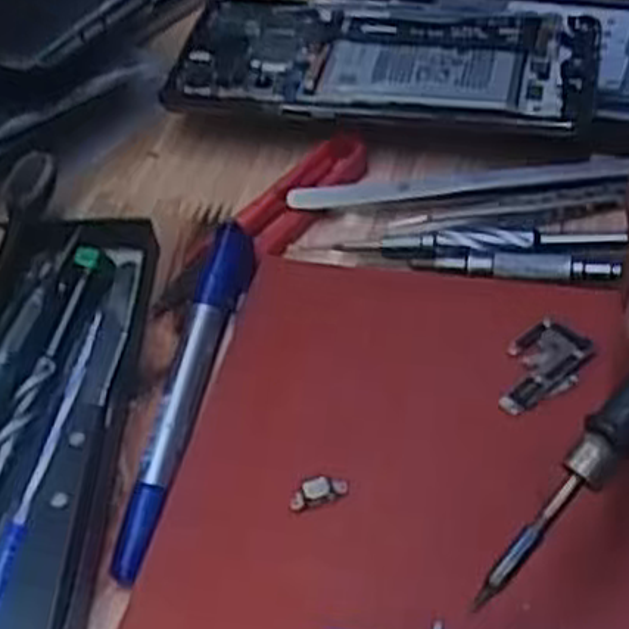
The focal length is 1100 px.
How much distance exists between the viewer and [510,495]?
30.3 cm

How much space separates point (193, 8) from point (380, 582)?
292 millimetres

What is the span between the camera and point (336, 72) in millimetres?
410

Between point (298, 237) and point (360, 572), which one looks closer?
point (360, 572)

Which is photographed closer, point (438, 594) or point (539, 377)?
point (438, 594)

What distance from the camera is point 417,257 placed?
37.1 centimetres

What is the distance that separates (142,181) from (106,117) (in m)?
0.027

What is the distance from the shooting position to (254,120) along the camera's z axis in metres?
0.412

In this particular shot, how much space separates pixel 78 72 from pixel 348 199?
0.354 feet

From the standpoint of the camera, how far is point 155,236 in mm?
389

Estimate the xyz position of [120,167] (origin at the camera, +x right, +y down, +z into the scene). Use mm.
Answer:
(-73, -56, 425)

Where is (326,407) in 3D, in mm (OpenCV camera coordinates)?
(4, 28, 332)

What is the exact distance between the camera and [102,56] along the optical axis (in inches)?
16.11

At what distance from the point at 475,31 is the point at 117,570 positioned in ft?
0.798

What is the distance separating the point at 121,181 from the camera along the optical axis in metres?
0.423

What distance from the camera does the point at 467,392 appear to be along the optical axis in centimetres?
32.8

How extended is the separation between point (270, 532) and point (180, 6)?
26.6cm

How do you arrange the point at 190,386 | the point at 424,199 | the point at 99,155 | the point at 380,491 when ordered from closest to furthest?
the point at 380,491
the point at 190,386
the point at 424,199
the point at 99,155

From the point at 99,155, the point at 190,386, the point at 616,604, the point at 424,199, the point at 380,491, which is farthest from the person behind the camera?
the point at 99,155

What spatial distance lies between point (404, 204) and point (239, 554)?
0.143 meters

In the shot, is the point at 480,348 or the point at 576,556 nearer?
the point at 576,556

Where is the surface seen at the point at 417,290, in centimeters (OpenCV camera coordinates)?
(3.4, -0.8, 36.1)

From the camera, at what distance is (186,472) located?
1.048ft
